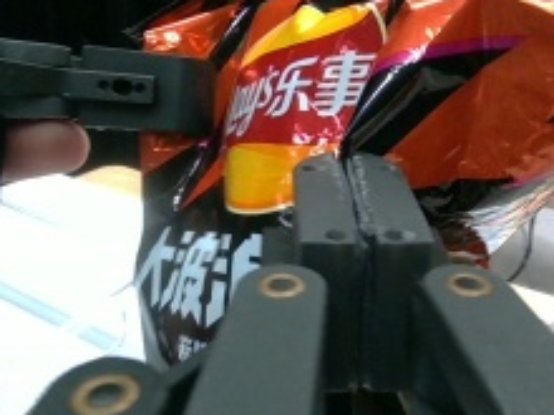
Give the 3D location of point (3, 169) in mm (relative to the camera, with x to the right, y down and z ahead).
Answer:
(-89, -13, 184)

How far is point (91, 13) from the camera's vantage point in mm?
1467

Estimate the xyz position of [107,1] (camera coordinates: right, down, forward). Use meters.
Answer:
(-0.455, -0.557, 1.475)

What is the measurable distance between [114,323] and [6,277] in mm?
123

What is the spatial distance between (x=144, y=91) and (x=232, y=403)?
0.13 metres

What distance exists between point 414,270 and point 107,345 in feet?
1.20

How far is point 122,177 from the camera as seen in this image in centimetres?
72.8

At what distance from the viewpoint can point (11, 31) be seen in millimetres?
1344

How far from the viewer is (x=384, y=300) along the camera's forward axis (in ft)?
0.27

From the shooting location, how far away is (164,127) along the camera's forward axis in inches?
6.91

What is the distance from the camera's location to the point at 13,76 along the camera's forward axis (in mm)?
155

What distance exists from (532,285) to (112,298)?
5.446ft

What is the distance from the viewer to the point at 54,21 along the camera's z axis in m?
1.43

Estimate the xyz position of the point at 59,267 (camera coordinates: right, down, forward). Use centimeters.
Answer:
(-19.3, 5.4, 50.2)

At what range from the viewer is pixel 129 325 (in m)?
0.43

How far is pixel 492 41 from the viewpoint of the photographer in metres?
0.12
